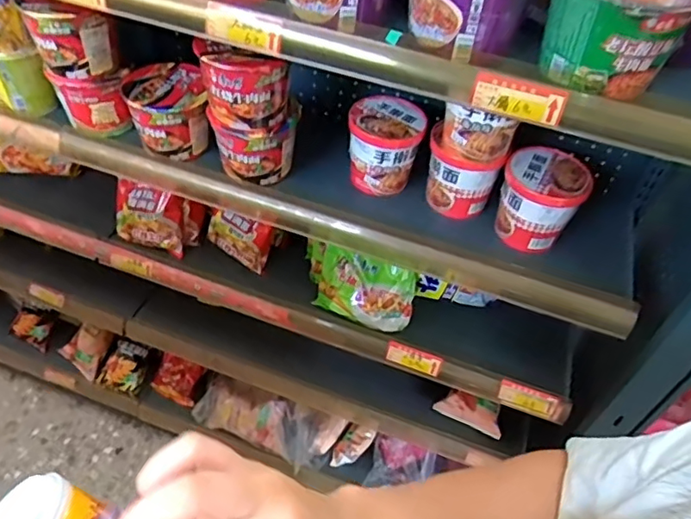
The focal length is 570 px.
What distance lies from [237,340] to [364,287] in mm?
381

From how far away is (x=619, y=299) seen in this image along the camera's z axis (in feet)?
2.462

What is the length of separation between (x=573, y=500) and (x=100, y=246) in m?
0.952

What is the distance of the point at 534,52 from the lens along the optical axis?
23.70 inches

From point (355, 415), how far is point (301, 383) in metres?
0.133

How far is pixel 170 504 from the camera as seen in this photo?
238 mm

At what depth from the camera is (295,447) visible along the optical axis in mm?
1343

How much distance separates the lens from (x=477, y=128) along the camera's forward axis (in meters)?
0.738

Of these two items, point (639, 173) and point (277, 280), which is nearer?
point (639, 173)

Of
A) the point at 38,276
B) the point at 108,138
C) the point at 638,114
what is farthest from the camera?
the point at 38,276

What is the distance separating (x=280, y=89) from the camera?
0.771 m

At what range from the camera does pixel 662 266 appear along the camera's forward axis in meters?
1.050

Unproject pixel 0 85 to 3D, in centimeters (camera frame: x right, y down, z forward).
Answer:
(-53.7, -27.0, 89.1)

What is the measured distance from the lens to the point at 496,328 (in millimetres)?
1031

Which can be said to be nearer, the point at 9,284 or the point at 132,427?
the point at 9,284

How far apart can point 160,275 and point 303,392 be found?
391mm

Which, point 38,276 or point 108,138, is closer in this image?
point 108,138

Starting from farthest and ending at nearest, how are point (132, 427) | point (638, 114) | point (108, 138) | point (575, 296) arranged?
point (132, 427) > point (108, 138) > point (575, 296) > point (638, 114)

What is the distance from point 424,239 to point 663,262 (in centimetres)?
52.8

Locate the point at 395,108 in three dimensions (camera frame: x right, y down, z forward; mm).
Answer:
(75, -226, 857)

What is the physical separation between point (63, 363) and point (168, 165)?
884mm

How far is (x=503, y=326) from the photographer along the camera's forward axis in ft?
3.389

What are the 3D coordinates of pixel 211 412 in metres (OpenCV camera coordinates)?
(-0.330, 0.376, 1.409)
